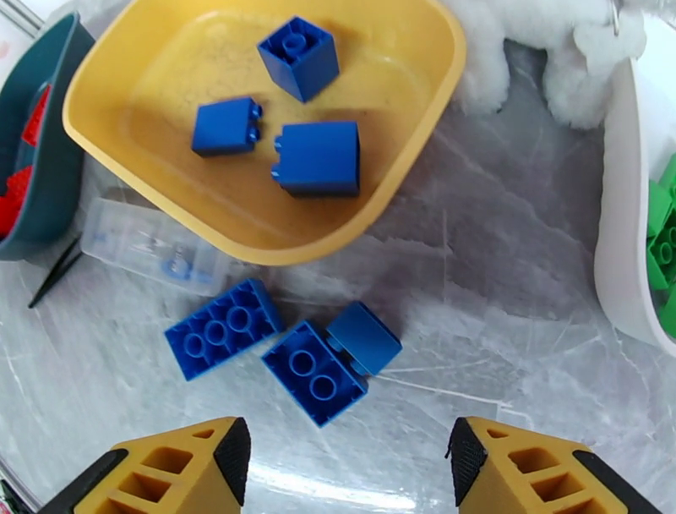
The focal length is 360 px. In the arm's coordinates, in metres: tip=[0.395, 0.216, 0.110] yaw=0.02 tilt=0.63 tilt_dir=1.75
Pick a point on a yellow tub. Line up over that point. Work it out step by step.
Yellow tub: pixel (174, 56)
Where the gripper would land: (371, 380)
Gap right in the image ~ -0.153 m
Gap up in the image ~ 0.232 m
Image right, in the arm's axes = (cos(yaw), sin(yaw)) = (cos(0.02), sin(0.02)) = (1.000, 0.020)
Image up, in the arm's axes = (-sin(yaw), cos(yaw)) = (-0.020, 1.000)
Move = gap right * image right + gap up * image up = -0.153 * (1.000, 0.020) + 0.232 * (-0.020, 1.000) = (-0.158, 0.229) m
Target = tip + move = (0.395, 0.216) + (-0.158, 0.229) = (0.237, 0.445) m
Length of the move = sqrt((-0.158)**2 + 0.229**2) = 0.278 m
Lined up to begin with (within 0.02 m)? 0.278 >= 0.02, so no
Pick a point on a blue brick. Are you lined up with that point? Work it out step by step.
Blue brick: pixel (242, 316)
Where the gripper would land: (371, 380)
Gap right in the image ~ -0.067 m
Gap up in the image ~ 0.032 m
Image right, in the arm's axes = (cos(yaw), sin(yaw)) = (cos(0.02), sin(0.02)) = (1.000, 0.020)
Image up, in the arm's axes = (-sin(yaw), cos(yaw)) = (-0.020, 1.000)
Move = gap right * image right + gap up * image up = -0.067 * (1.000, 0.020) + 0.032 * (-0.020, 1.000) = (-0.068, 0.031) m
Target = tip + move = (0.395, 0.216) + (-0.068, 0.031) = (0.327, 0.247) m
Length of the move = sqrt((-0.068)**2 + 0.031**2) = 0.075 m
Lined up (within 0.02 m)? 0.075 >= 0.02, so no
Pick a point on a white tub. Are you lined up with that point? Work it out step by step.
White tub: pixel (632, 134)
Where the gripper would land: (371, 380)
Gap right in the image ~ 0.146 m
Gap up in the image ~ 0.118 m
Image right, in the arm's axes = (cos(yaw), sin(yaw)) = (cos(0.02), sin(0.02)) = (1.000, 0.020)
Image up, in the arm's axes = (-sin(yaw), cos(yaw)) = (-0.020, 1.000)
Move = gap right * image right + gap up * image up = 0.146 * (1.000, 0.020) + 0.118 * (-0.020, 1.000) = (0.144, 0.121) m
Target = tip + move = (0.395, 0.216) + (0.144, 0.121) = (0.539, 0.337) m
Length of the move = sqrt(0.144**2 + 0.121**2) = 0.188 m
Lined up (within 0.02 m)? 0.188 >= 0.02, so no
